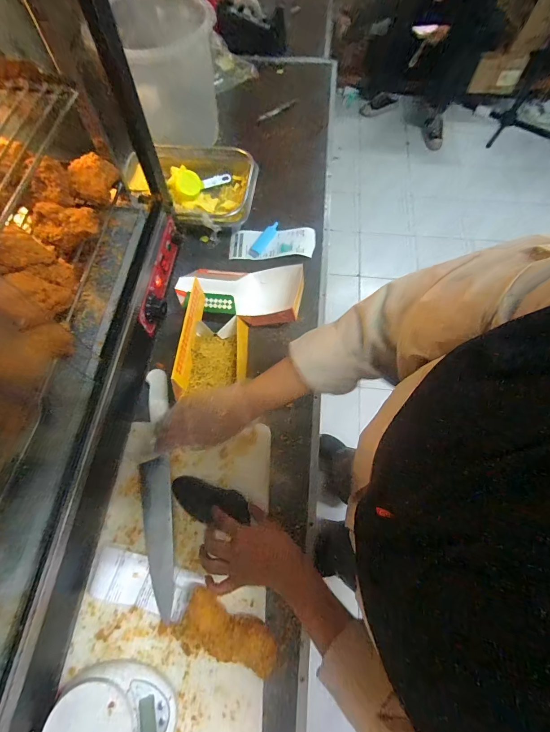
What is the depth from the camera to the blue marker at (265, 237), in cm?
71.4
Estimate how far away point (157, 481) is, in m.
0.494
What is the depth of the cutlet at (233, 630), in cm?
42.4
